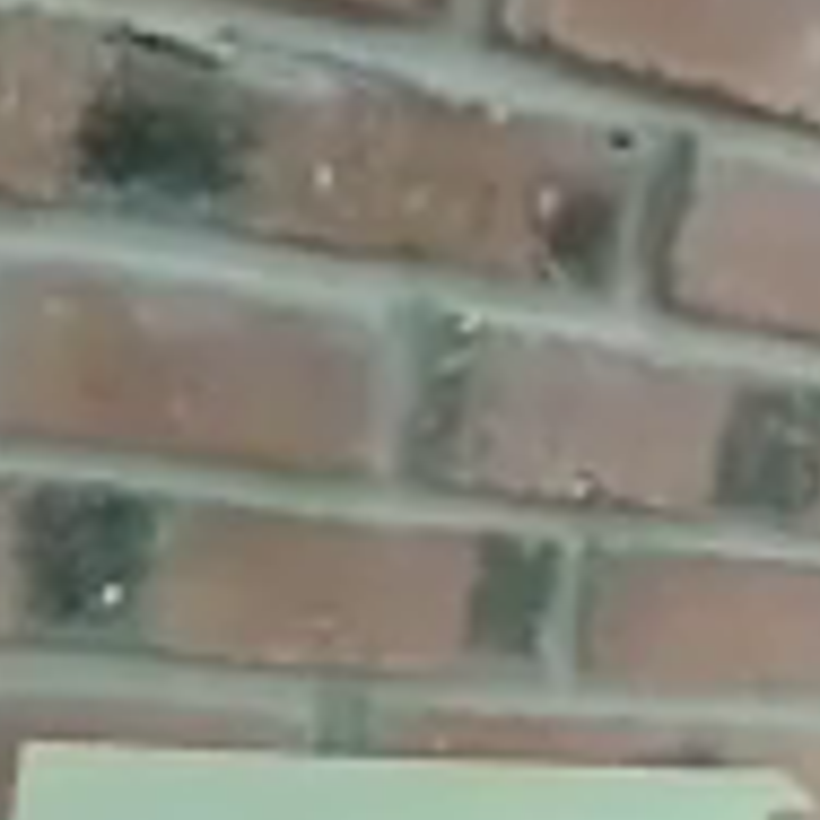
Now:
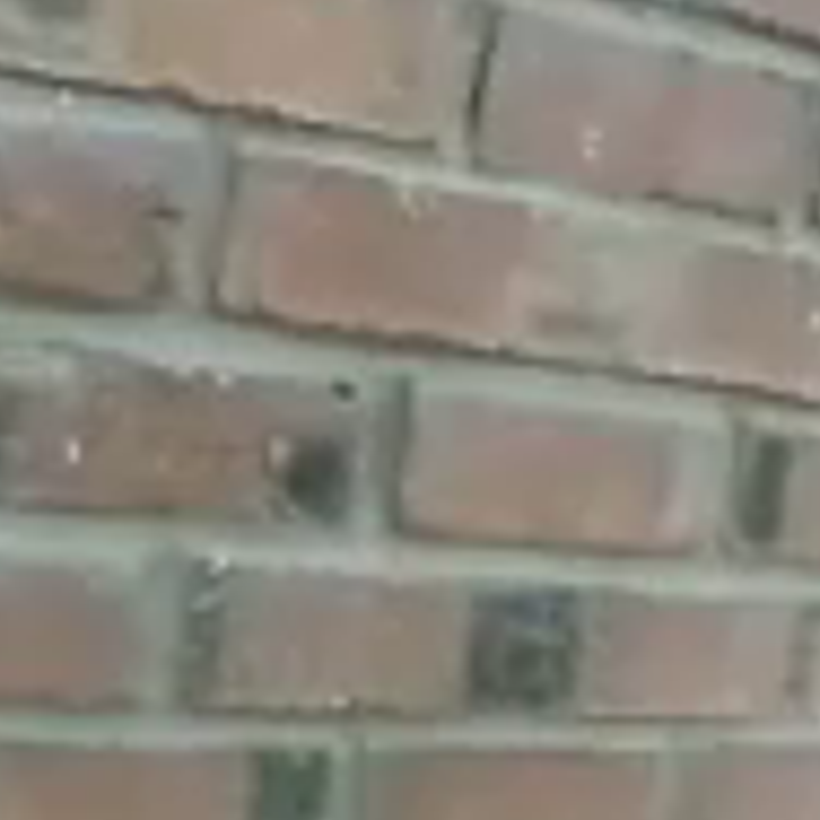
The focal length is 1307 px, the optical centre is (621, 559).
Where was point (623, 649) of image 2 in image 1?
out of view
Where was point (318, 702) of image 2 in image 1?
[558, 488]
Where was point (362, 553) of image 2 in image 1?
[623, 325]
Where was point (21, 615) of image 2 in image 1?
[250, 360]
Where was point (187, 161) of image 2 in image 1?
out of view
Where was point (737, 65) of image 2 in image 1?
out of view
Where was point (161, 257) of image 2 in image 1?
out of view
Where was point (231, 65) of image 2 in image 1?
out of view
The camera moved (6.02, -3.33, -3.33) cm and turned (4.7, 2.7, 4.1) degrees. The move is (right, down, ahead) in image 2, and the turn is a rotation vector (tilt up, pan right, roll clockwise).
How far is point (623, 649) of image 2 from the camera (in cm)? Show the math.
In image 1: out of view, so can't triangulate
Estimated depth: about 45.1 cm
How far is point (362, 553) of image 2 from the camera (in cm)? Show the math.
In image 1: (623, 325)
Lens distortion: small
Corrected for the turn = (623, 325) rotated by (-4.7, -2.7, -4.1) degrees = (549, 437)
Shift in x = 549 - 362 = 187 px
Pixels from centre = 549 - 621 = -72 px
Depth = (focal length * move right - pixels from centre * move ahead) / shift = (1307 * 6.02 - (-72) * (-3.33)) / 187 = (7868.14 - 239.76) / 187 = 7628.38 / 187 = 40.8 cm
